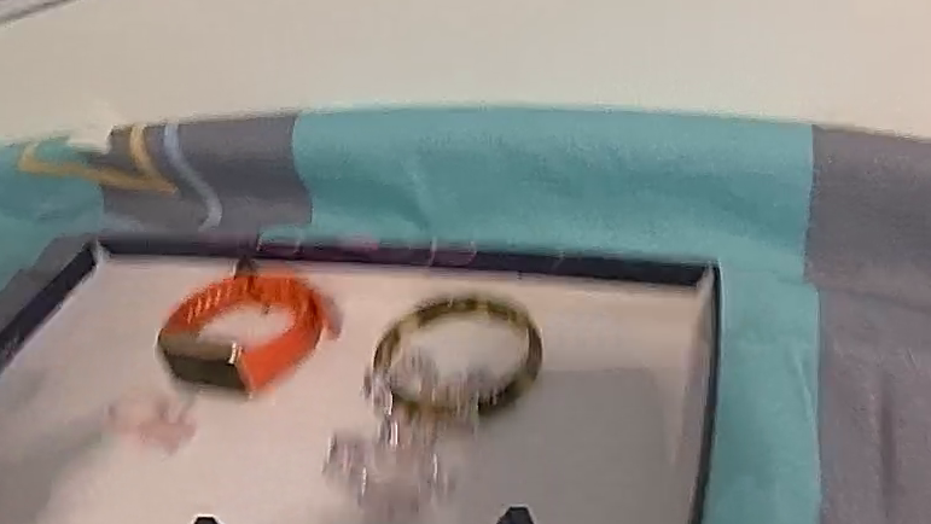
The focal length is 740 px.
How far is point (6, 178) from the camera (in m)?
0.504
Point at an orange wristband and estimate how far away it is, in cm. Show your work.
Position in the image: (215, 364)
Endpoints: (175, 376), (310, 286)
Apparent span = √((310 - 175)² + (376 - 286)²) = 162 px
Real span ≈ 6.6 cm
Depth = focal length · real span / apparent span = 740 · 6.6 / 162 = 30.1 cm
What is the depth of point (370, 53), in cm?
34.6
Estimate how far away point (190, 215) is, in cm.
44.9
